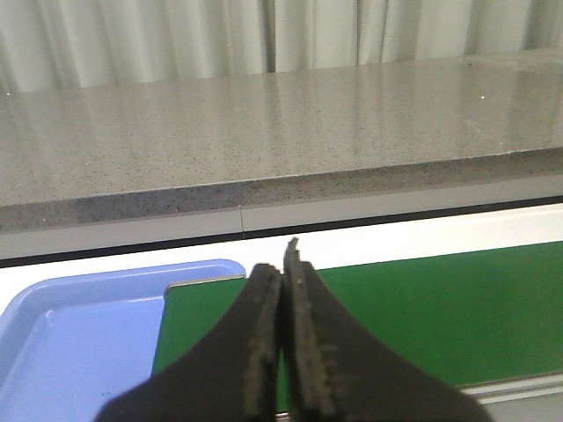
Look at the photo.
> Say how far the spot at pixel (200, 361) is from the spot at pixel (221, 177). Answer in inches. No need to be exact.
They're about 21 in apart.
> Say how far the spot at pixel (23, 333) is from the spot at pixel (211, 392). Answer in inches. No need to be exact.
They're about 20 in apart.
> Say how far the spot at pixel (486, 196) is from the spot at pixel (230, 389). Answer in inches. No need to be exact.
They're about 25 in apart.
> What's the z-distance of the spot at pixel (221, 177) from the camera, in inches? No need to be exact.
The spot at pixel (221, 177) sits about 23 in away.
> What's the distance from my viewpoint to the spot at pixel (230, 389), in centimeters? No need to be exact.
It's roughly 6 cm from the lens.
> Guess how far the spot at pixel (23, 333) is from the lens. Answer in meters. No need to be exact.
That's 0.47 m.
